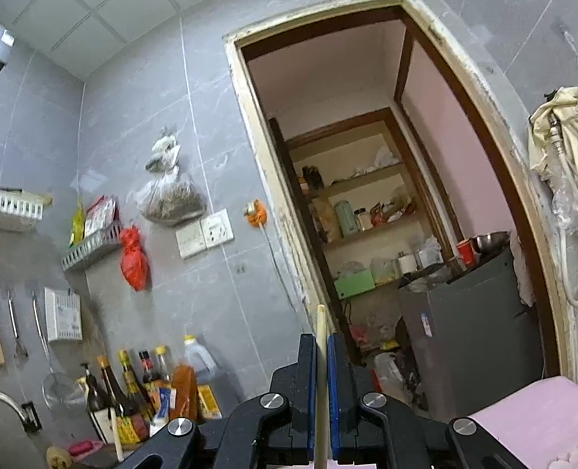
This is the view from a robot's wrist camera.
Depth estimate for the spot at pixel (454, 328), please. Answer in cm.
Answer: 95.0 cm
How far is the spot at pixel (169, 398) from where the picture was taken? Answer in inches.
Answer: 25.1 in
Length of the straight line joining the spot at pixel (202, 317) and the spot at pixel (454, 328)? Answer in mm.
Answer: 892 mm
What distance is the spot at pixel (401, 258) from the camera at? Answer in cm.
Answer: 186.2 cm
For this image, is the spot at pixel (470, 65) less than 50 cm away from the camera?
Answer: no
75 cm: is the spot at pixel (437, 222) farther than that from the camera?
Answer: yes
